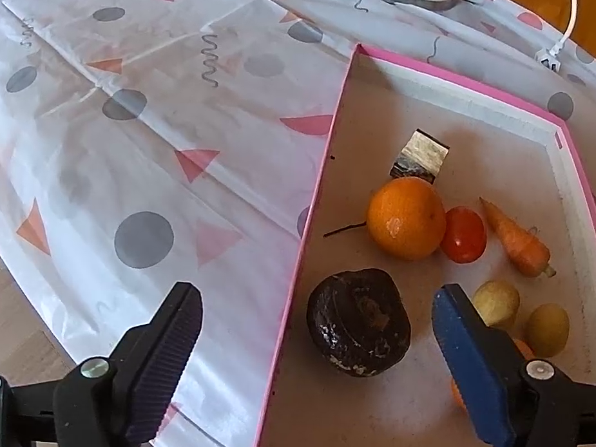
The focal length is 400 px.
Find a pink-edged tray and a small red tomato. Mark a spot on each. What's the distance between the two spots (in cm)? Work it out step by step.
Pink-edged tray: pixel (335, 435), depth ≈ 13.6 cm
Small red tomato: pixel (464, 243), depth ≈ 18.8 cm
Offset across the image ≈ 9.8 cm
Depth offset = 18.8 - 13.6 = 5.2 cm
Distance = √(offset across the image² + depth offset²) = √(9.8² + 5.2²) = 11.1 cm
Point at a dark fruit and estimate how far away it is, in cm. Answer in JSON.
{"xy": [356, 316], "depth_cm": 14.3}
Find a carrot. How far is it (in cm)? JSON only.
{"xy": [524, 249], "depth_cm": 19.9}
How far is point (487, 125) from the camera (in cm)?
28.7
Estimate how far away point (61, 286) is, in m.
0.170
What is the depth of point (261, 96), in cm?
25.9
